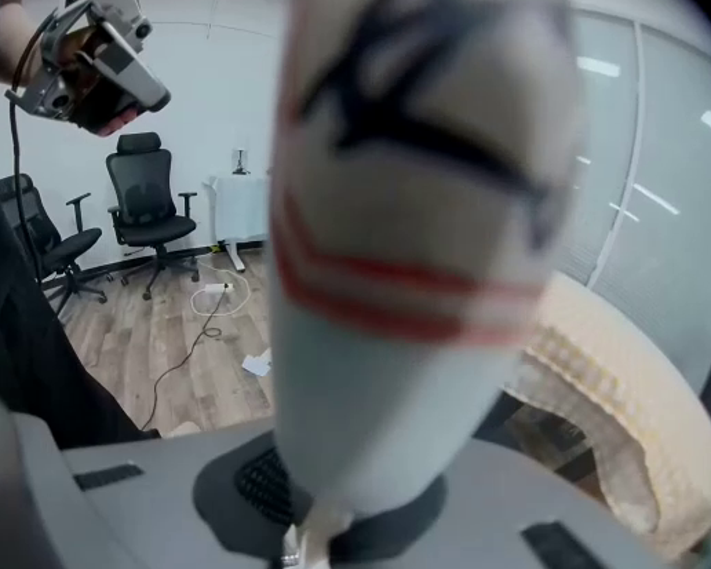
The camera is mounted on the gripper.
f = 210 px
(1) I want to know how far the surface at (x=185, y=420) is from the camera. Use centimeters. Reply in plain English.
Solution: The camera sees the surface at (x=185, y=420) at a depth of 54.0 centimeters.
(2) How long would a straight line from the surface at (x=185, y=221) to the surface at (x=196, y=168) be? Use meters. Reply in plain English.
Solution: The straight-line distance between the surface at (x=185, y=221) and the surface at (x=196, y=168) is 0.546 meters.
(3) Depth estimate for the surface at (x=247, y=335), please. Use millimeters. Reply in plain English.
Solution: The depth of the surface at (x=247, y=335) is 1020 millimeters.
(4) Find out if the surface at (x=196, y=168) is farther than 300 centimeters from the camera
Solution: No
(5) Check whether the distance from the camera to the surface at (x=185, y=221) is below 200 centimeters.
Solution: Yes
